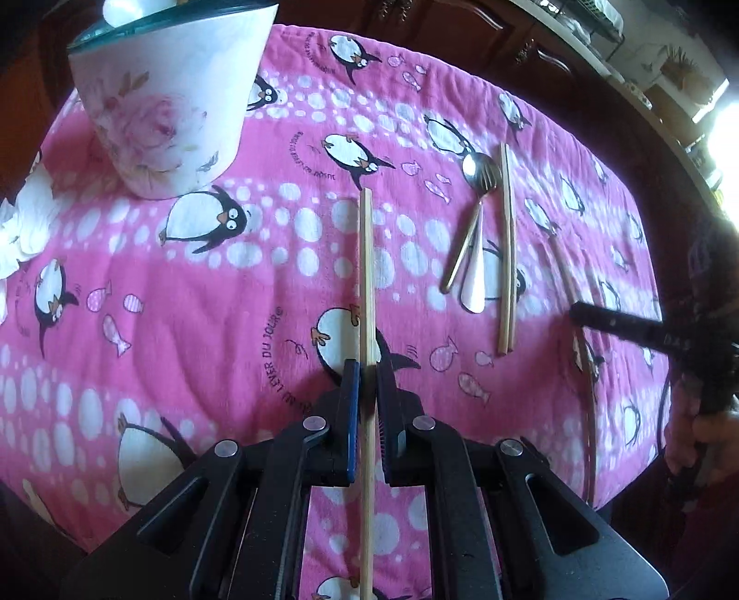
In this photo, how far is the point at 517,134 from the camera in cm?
25.1

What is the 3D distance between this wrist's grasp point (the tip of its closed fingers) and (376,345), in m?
0.016

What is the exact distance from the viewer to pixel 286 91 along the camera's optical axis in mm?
194

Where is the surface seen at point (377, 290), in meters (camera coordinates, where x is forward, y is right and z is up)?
(0.150, 0.006, 0.006)

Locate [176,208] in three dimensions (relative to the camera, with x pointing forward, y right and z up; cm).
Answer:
(13.3, -11.0, 5.5)

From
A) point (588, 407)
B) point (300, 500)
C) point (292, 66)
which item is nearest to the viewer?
point (300, 500)

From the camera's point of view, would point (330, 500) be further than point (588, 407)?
No

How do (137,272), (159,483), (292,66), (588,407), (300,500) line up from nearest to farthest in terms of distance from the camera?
(300,500), (159,483), (137,272), (588,407), (292,66)

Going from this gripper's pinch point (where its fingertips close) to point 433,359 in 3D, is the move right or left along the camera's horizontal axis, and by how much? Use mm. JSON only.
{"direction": "right", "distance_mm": 36}

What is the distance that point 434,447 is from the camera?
0.213ft

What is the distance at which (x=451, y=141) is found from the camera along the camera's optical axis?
0.231m

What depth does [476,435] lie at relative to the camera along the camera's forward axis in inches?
5.18

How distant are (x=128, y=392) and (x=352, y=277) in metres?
0.128

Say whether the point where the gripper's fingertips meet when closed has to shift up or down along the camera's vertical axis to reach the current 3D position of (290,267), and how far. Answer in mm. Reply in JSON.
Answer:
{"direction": "up", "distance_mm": 53}

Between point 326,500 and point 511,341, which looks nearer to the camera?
point 326,500

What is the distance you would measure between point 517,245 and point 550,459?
0.531ft

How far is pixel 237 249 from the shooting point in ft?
0.444

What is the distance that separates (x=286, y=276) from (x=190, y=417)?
82 mm

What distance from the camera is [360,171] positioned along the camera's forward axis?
181 mm

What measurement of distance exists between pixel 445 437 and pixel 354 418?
0.028 meters

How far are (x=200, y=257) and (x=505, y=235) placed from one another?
206mm

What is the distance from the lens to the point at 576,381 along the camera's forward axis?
0.167m

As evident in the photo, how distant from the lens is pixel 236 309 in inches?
4.87

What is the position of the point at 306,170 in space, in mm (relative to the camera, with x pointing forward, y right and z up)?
(169, -38, 86)

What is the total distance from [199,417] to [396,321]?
106 millimetres

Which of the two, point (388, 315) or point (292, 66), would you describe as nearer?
point (388, 315)

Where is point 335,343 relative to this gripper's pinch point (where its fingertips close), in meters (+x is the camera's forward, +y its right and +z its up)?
(0.001, -0.014, 0.016)
